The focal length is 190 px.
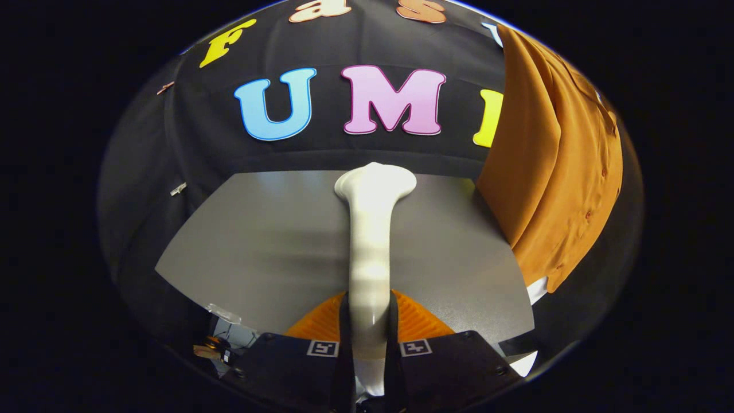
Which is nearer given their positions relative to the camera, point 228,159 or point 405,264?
point 405,264

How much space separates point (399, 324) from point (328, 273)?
0.104 m

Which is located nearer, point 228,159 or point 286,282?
point 286,282

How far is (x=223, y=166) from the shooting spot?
0.623 m

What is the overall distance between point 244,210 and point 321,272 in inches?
7.83

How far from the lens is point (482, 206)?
270 mm

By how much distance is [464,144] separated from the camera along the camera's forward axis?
640 millimetres

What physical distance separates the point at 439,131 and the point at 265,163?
695 millimetres

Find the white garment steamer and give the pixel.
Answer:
(370, 241)

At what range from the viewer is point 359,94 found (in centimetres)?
50.5

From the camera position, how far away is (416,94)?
0.506 metres

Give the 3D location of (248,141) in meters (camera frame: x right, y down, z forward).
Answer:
(-0.480, -0.324, 0.570)

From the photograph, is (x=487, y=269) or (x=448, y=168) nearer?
(x=487, y=269)

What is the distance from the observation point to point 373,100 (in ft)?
1.713

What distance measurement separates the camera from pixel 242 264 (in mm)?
180

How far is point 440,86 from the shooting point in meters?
0.474

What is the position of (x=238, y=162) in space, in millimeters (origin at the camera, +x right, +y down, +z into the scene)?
(-561, -253, 624)

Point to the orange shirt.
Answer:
[559, 171]

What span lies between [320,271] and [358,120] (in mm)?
592

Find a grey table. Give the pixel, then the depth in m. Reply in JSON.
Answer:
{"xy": [258, 246], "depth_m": 0.205}
